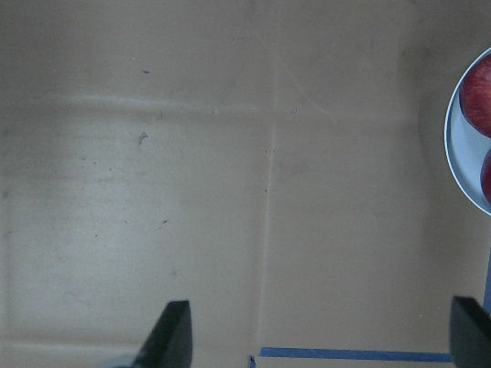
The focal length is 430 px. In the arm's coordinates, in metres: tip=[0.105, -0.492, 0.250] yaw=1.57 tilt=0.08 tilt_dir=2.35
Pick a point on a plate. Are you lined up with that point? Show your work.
Plate: pixel (466, 146)
Going straight down, the gripper lands at: (286, 204)
Error right in the picture: about 0.173 m
Error up in the picture: about 0.053 m
Picture right, in the arm's axes = (cos(yaw), sin(yaw)) = (cos(1.57), sin(1.57)) = (0.001, 1.000)
Picture up, in the arm's axes = (-sin(yaw), cos(yaw)) = (-1.000, 0.001)
Move = error right * picture right + error up * picture up = 0.173 * (0.001, 1.000) + 0.053 * (-1.000, 0.001) = (-0.053, 0.173) m
Goal = tip + move = (0.105, -0.492) + (-0.053, 0.173) = (0.052, -0.319) m
Length of the move = sqrt((-0.053)^2 + 0.173^2) = 0.181 m
Lined up (within 0.02 m)? 0.181 >= 0.02, so no
